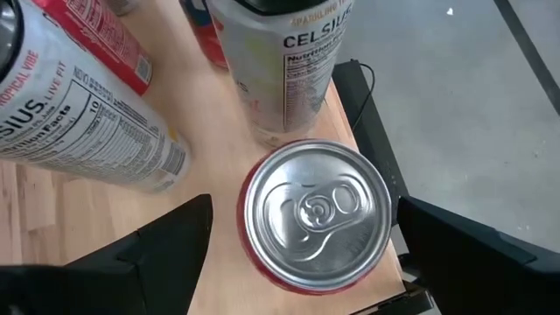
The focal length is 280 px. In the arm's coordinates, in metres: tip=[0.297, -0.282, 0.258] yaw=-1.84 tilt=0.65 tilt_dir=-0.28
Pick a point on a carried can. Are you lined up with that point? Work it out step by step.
Carried can: pixel (313, 204)
Where the gripper would land if it went straight down: (312, 205)
Error right in the picture ≈ 0.001 m
Error up in the picture ≈ 0.000 m
Picture right, in the arm's axes = (cos(yaw), sin(yaw)) = (cos(-1.84), sin(-1.84)) = (-0.266, -0.964)
Picture up, in the arm's axes = (-sin(yaw), cos(yaw)) = (0.964, -0.266)
Move = error right × picture right + error up × picture up = 0.001 × (-0.266, -0.964) + 0.000 × (0.964, -0.266) = (0.000, -0.001) m
Target = tip + move = (0.297, -0.282) + (0.000, -0.001) = (0.297, -0.283) m
Length of the move = √(0.000² + (-0.001)²) = 0.001 m
Lined up (within 0.02 m)? 0.001 < 0.02, so yes
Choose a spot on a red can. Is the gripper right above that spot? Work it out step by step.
Red can: pixel (88, 21)
Where the gripper would land if it went straight down: (312, 205)
Error right in the picture ≈ -0.128 m
Error up in the picture ≈ 0.112 m
Picture right, in the arm's axes = (cos(yaw), sin(yaw)) = (cos(-1.84), sin(-1.84)) = (-0.266, -0.964)
Picture up, in the arm's axes = (-sin(yaw), cos(yaw)) = (0.964, -0.266)
Move = error right × picture right + error up × picture up = -0.128 × (-0.266, -0.964) + 0.112 × (0.964, -0.266) = (0.142, 0.094) m
Target = tip + move = (0.297, -0.282) + (0.142, 0.094) = (0.439, -0.188) m
Length of the move = √(0.142² + 0.094²) = 0.170 m
Lined up (within 0.02 m)? 0.170 ≥ 0.02, so no
